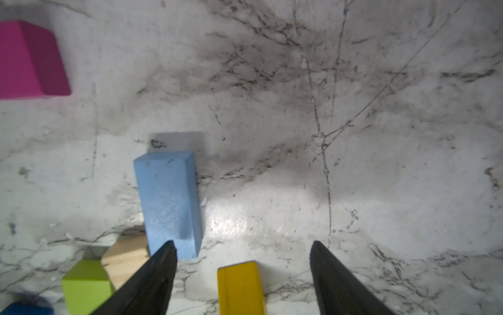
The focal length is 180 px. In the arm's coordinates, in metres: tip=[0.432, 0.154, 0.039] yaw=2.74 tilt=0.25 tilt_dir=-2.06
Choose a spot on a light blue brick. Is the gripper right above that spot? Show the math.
Light blue brick: at (165, 171)
Spot straight below the gripper: (241, 222)
Error right in the picture ≈ -0.041 m
Error up in the picture ≈ 0.039 m
Picture right, in the arm's axes = (cos(yaw), sin(yaw)) = (cos(2.74), sin(2.74)) = (-0.920, 0.391)
Picture up, in the arm's axes = (-sin(yaw), cos(yaw)) = (-0.391, -0.920)
Move = error right · picture right + error up · picture up = -0.041 · (-0.920, 0.391) + 0.039 · (-0.391, -0.920) = (0.022, -0.052) m
New position = tip + move = (0.432, 0.154) + (0.022, -0.052) = (0.454, 0.102) m
Length of the move = √(0.022² + (-0.052)²) = 0.056 m
Lined up (within 0.02 m)? 0.056 ≥ 0.02, so no
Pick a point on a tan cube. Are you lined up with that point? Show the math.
Tan cube: at (126, 256)
Spot straight below the gripper: (241, 222)
Error right in the picture ≈ -0.070 m
Error up in the picture ≈ -0.012 m
Picture right, in the arm's axes = (cos(yaw), sin(yaw)) = (cos(2.74), sin(2.74)) = (-0.920, 0.391)
Picture up, in the arm's axes = (-sin(yaw), cos(yaw)) = (-0.391, -0.920)
Move = error right · picture right + error up · picture up = -0.070 · (-0.920, 0.391) + (-0.012) · (-0.391, -0.920) = (0.069, -0.016) m
New position = tip + move = (0.432, 0.154) + (0.069, -0.016) = (0.501, 0.138) m
Length of the move = √(0.069² + (-0.016)²) = 0.071 m
Lined up (within 0.02 m)? 0.071 ≥ 0.02, so no
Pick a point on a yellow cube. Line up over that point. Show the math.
Yellow cube: at (240, 288)
Spot straight below the gripper: (241, 222)
Error right in the picture ≈ -0.001 m
Error up in the picture ≈ -0.042 m
Picture right, in the arm's axes = (cos(yaw), sin(yaw)) = (cos(2.74), sin(2.74)) = (-0.920, 0.391)
Picture up, in the arm's axes = (-sin(yaw), cos(yaw)) = (-0.391, -0.920)
Move = error right · picture right + error up · picture up = -0.001 · (-0.920, 0.391) + (-0.042) · (-0.391, -0.920) = (0.017, 0.038) m
New position = tip + move = (0.432, 0.154) + (0.017, 0.038) = (0.449, 0.192) m
Length of the move = √(0.017² + 0.038²) = 0.042 m
Lined up already (within 0.02 m)? 0.042 ≥ 0.02, so no
